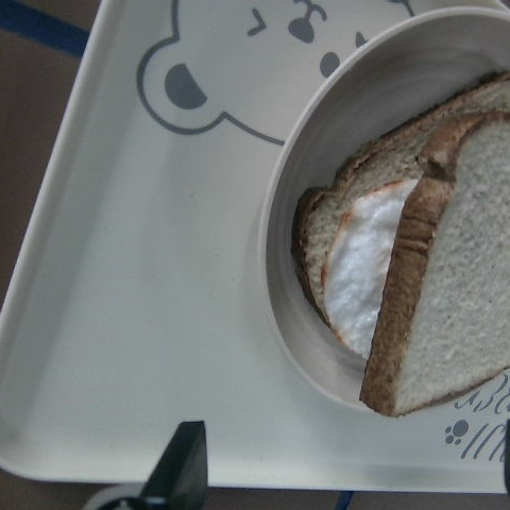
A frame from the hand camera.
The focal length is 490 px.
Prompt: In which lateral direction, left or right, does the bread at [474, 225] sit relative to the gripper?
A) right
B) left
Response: A) right

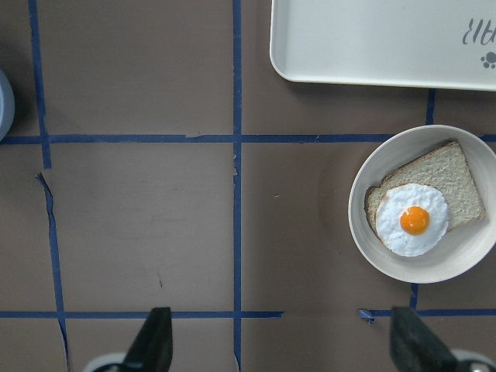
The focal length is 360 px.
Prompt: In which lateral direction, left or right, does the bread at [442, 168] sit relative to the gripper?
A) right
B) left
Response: A) right

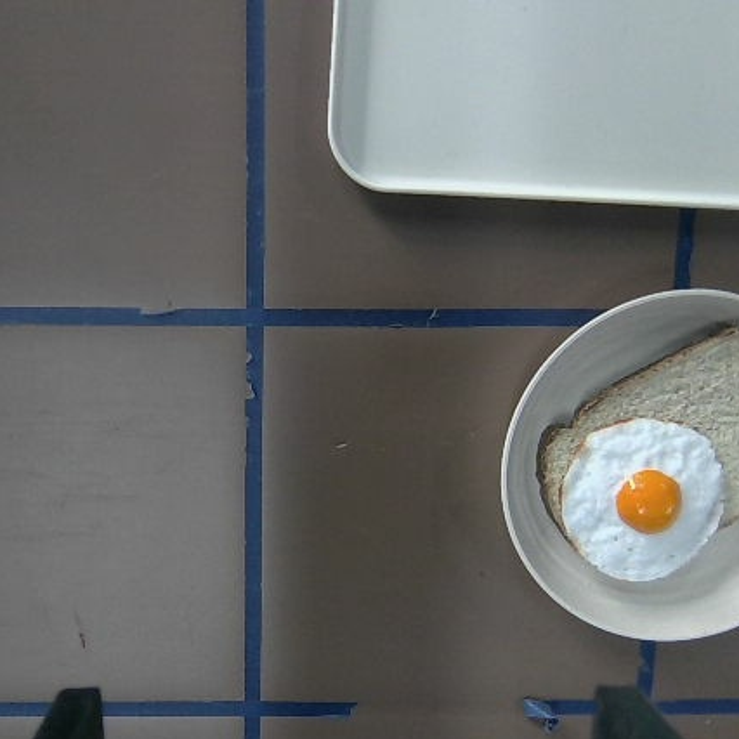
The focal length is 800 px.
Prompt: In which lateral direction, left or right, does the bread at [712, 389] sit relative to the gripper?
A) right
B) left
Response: A) right

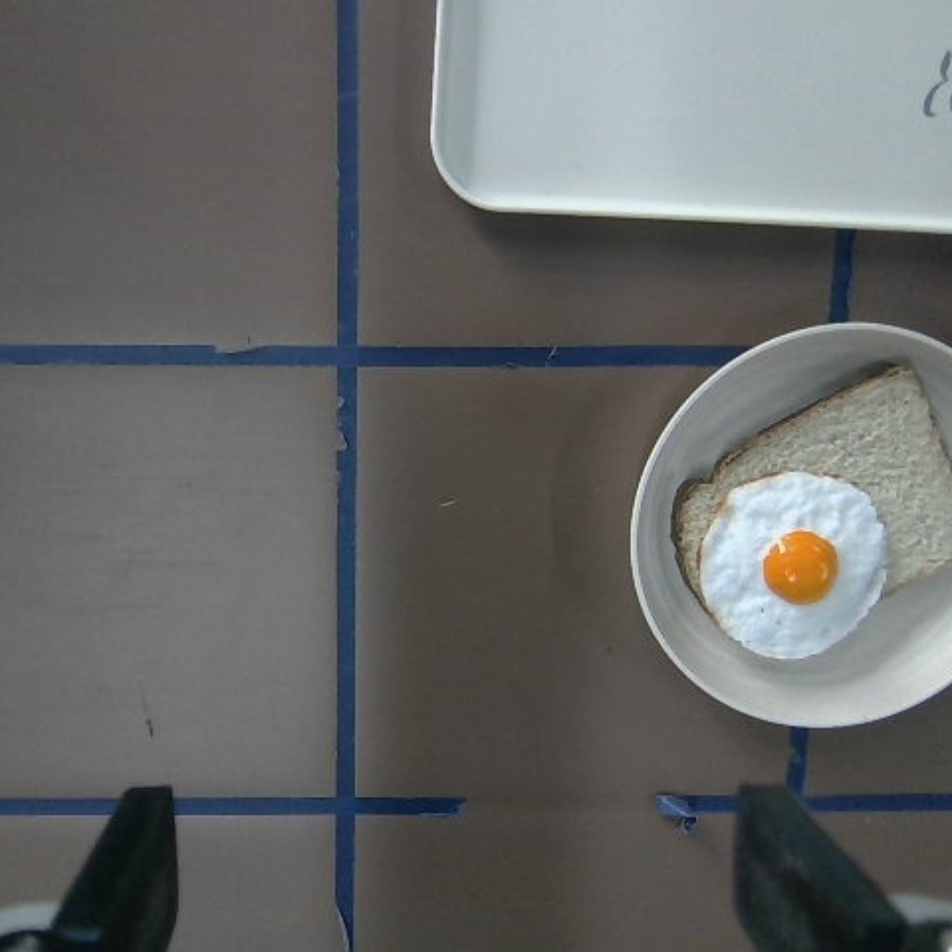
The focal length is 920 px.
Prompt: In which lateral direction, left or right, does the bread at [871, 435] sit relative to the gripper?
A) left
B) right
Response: B) right

